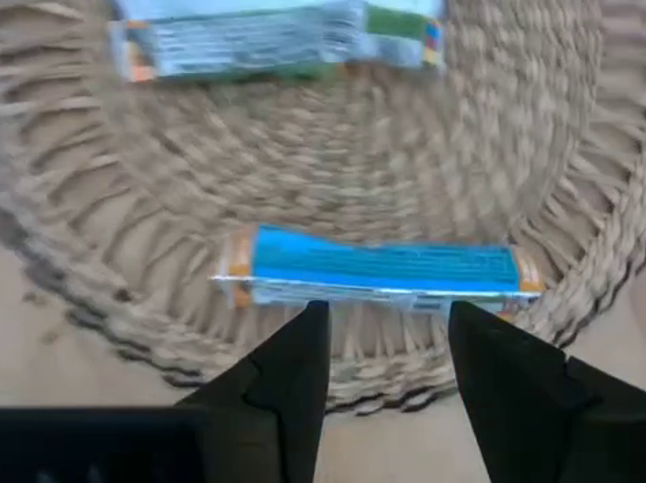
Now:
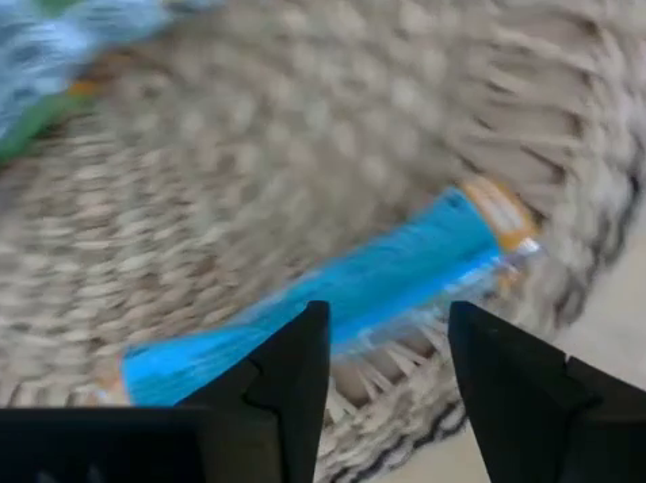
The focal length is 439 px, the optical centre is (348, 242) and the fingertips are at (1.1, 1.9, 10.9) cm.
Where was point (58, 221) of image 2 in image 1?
[265, 128]
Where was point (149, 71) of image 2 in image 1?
[377, 84]
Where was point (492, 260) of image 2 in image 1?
[512, 293]
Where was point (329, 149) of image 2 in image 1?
[443, 185]
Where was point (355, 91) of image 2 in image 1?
[477, 163]
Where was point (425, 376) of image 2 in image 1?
[419, 358]
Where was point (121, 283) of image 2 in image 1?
[274, 186]
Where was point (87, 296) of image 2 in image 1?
[246, 181]
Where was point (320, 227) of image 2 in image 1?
[410, 225]
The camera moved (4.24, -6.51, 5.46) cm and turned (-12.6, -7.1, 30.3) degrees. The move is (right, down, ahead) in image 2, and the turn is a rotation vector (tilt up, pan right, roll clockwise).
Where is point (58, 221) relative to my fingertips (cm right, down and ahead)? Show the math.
Match in image 1: (265, 128)
Lens distortion: small
Without the rotation = (265, 128) rotated by (12.6, 7.1, -30.3) degrees = (240, 74)
Parallax in x = 240 − 58 = 182 px
Pixels from centre = 240 − 348 = -108 px
Depth = (focal length × move right − pixels from centre × move ahead) ÷ parallax = (439 × 4.24 − (-108) × 5.46) ÷ 182 = (1861.36 − (-589.68)) ÷ 182 = 2451.04 ÷ 182 = 13.5 cm
Right of the camera = (x − centre x) × depth ÷ focal length = (58 − 348) × 13.5 ÷ 439 = -8.9 cm
Down from the camera = (y − centre y) × depth ÷ focal length = (221 − 242) × 13.5 ÷ 439 = -0.6 cm
From the fingertips = (right, down, depth) − fingertips = (-8.9, -0.6, 13.5) − (1.1, 1.9, 10.9) = (-10.0, -2.5, 2.6) cm
Would the fingertips close on that exact spot? no
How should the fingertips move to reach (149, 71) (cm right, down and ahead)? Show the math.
Match in image 1: (377, 84)
Lens distortion: small
Without the rotation = (377, 84) rotated by (12.6, 7.1, -30.3) degrees = (315, -40)
Parallax in x = 315 − 149 = 166 px
Pixels from centre = 315 − 348 = -33 px
Depth = (focal length × move right − pixels from centre × move ahead) ÷ parallax = (439 × 4.24 − (-33) × 5.46) ÷ 166 = (1861.36 − (-180.18)) ÷ 166 = 2041.54 ÷ 166 = 12.3 cm
Right of the camera = (x − centre x) × depth ÷ focal length = (149 − 348) × 12.3 ÷ 439 = -5.6 cm
Down from the camera = (y − centre y) × depth ÷ focal length = (71 − 242) × 12.3 ÷ 439 = -4.8 cm
From the fingertips = (right, down, depth) − fingertips = (-5.6, -4.8, 12.3) − (1.1, 1.9, 10.9) = (-6.7, -6.7, 1.4) cm
Would the fingertips close on that exact spot? no
